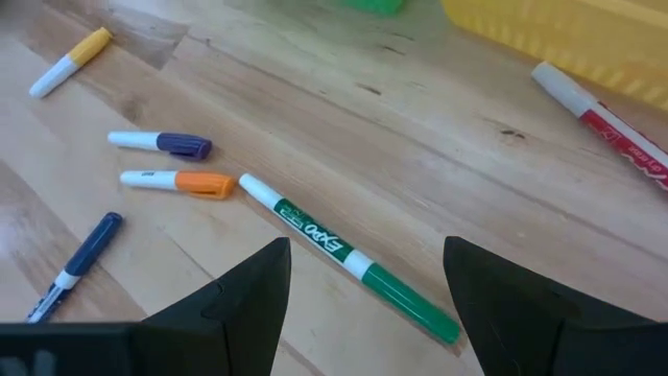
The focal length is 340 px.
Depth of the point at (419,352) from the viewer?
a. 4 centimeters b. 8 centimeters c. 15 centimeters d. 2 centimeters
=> c
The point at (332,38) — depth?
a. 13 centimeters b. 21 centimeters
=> b
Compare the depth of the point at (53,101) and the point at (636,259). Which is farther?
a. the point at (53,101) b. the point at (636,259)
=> a
